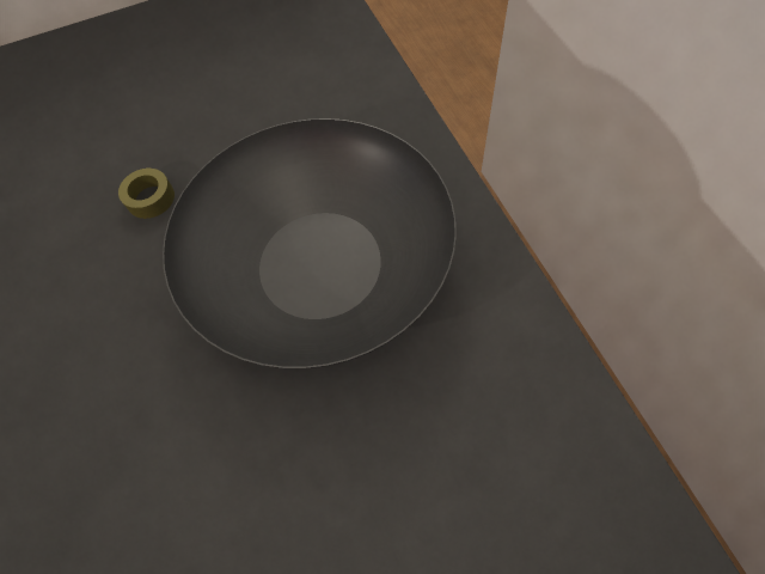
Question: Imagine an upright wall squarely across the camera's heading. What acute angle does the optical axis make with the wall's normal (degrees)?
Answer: About 62°.

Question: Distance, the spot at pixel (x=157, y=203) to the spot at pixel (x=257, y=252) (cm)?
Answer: About 12.0 centimetres.

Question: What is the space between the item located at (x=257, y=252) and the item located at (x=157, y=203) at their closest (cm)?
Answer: About 6.6 centimetres.

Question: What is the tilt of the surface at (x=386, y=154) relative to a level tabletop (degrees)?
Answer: About 52°.

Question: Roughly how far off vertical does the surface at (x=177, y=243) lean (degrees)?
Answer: About 30°.

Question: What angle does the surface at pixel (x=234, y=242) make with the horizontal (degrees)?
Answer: About 33°.

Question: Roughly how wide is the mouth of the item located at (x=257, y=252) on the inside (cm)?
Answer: About 24.9 centimetres.

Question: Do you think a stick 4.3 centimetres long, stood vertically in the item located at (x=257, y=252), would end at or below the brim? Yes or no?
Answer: Yes.

